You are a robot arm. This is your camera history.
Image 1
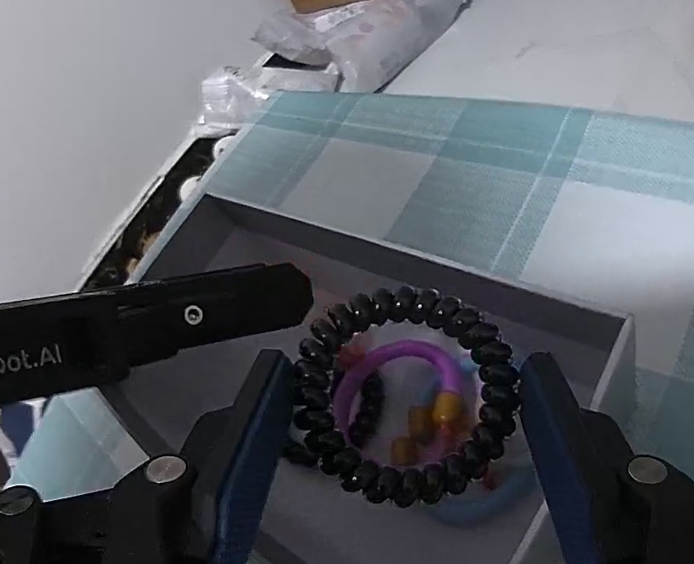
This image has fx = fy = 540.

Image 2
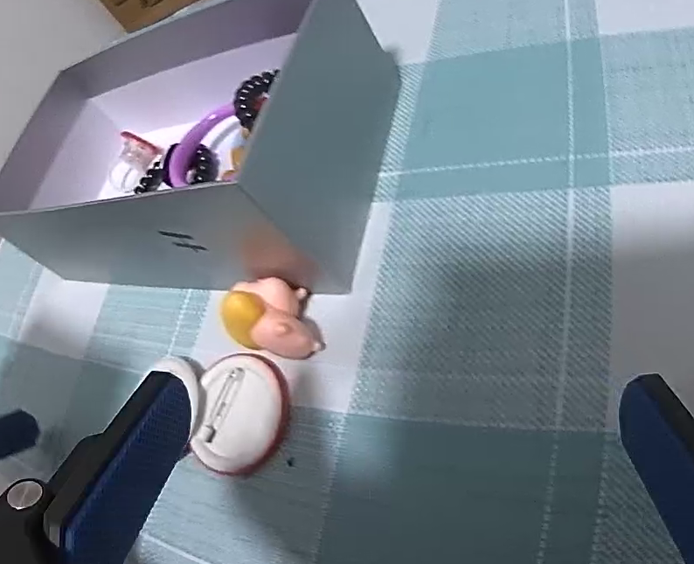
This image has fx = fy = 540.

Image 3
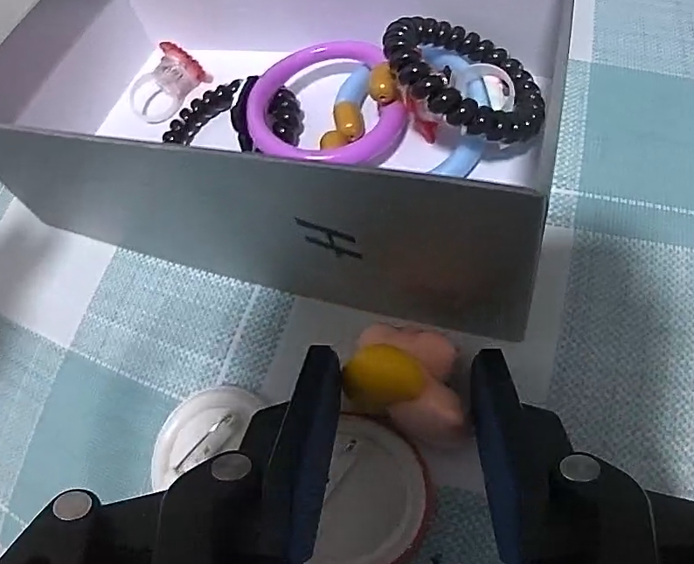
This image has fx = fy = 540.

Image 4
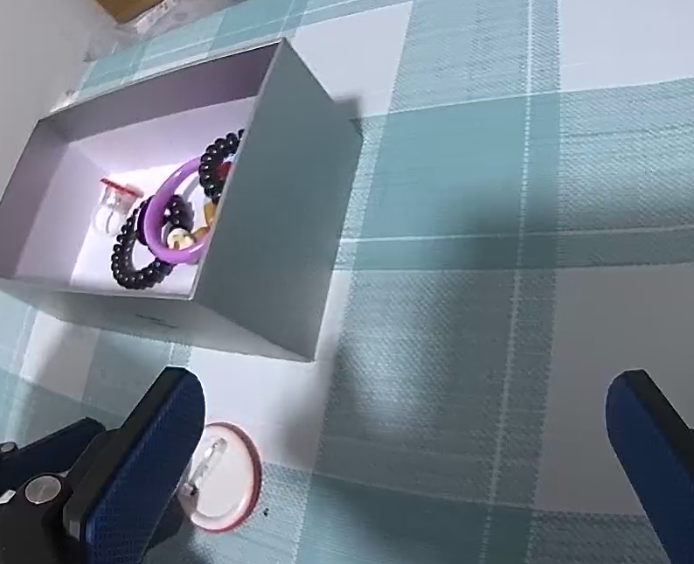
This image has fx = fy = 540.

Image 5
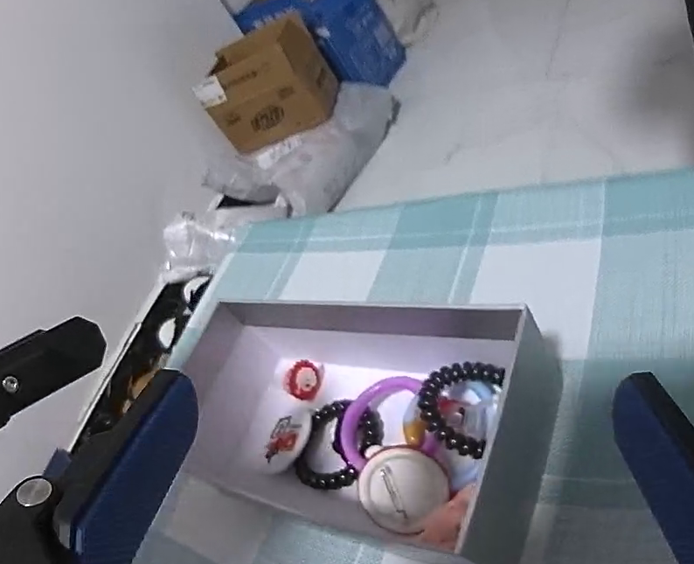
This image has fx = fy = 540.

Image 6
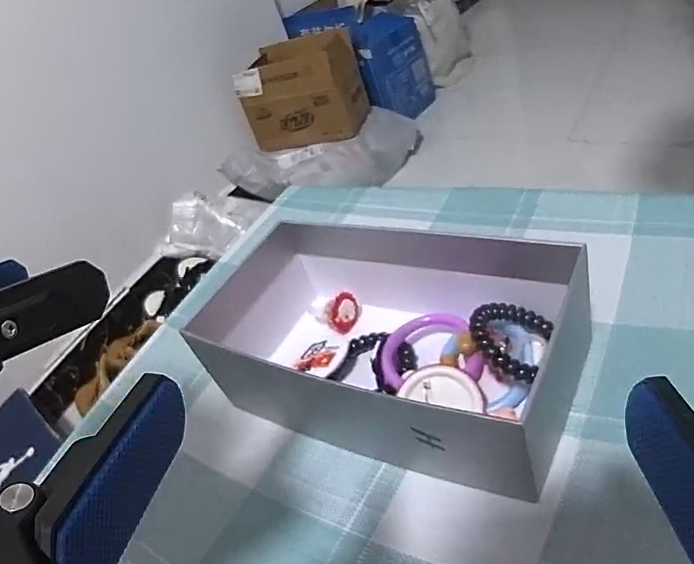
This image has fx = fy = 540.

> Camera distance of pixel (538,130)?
approx. 123.1 cm
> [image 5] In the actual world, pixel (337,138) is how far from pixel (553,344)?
approx. 98.5 cm
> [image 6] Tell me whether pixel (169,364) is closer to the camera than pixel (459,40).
yes
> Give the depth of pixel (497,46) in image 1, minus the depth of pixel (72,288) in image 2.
69.8 cm
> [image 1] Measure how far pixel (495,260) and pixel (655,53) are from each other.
approx. 81.9 cm
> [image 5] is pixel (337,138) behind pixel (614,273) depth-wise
yes
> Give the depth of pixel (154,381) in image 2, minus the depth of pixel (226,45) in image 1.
-99.7 cm
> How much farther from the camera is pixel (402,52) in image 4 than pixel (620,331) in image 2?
10.1 cm
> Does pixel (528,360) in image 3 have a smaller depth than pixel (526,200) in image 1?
yes
